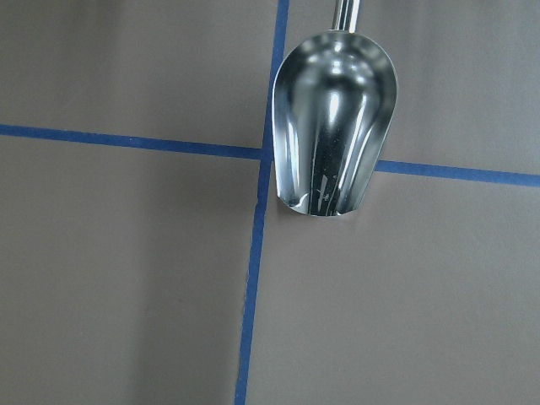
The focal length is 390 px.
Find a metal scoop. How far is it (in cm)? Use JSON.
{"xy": [334, 84], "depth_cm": 31.0}
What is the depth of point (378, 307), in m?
0.341
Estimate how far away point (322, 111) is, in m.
0.315
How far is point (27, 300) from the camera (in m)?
0.362
